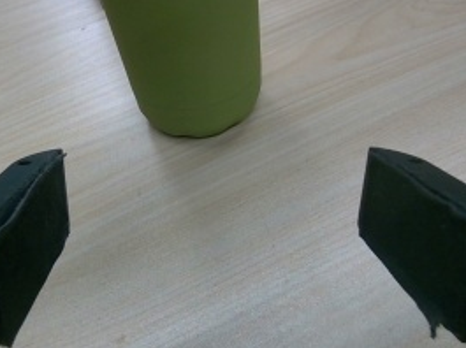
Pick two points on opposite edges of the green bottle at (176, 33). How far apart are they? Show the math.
Real span: about 6.8 cm
Edges: (113, 33), (259, 33)
Apparent span = 259 - 113 = 146 px
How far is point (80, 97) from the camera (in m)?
0.249
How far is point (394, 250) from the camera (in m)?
0.085
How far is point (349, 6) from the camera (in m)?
0.270
